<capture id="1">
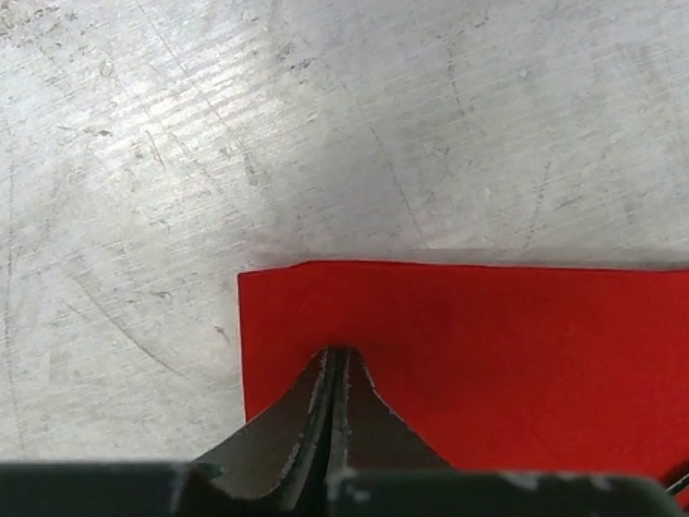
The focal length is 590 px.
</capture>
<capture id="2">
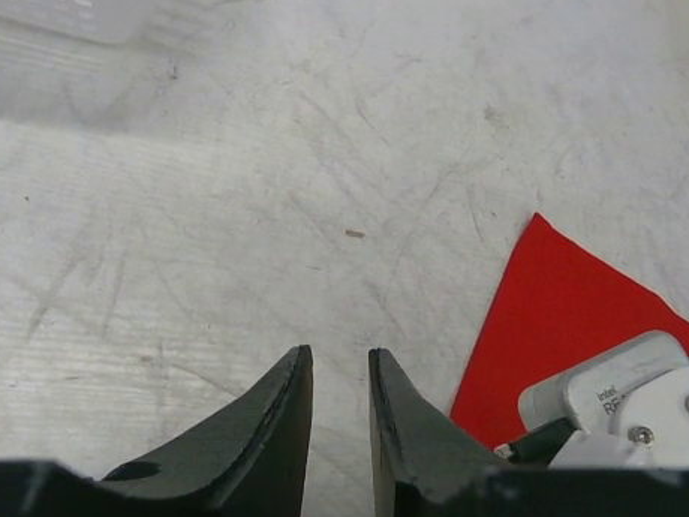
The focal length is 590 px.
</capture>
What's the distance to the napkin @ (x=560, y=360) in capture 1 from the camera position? 14.9cm
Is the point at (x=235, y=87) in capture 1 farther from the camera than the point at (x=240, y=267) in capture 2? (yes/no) no
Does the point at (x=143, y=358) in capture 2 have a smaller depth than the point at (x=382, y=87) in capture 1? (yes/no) no
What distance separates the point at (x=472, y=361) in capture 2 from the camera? 31.7cm
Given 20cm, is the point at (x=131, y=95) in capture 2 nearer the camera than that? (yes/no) no
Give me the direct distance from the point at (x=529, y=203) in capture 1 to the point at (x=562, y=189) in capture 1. 0.8cm
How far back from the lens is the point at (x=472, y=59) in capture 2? 38.2cm
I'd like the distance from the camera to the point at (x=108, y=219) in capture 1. 13.9cm
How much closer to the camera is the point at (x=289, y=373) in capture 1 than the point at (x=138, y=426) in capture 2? 10.3cm
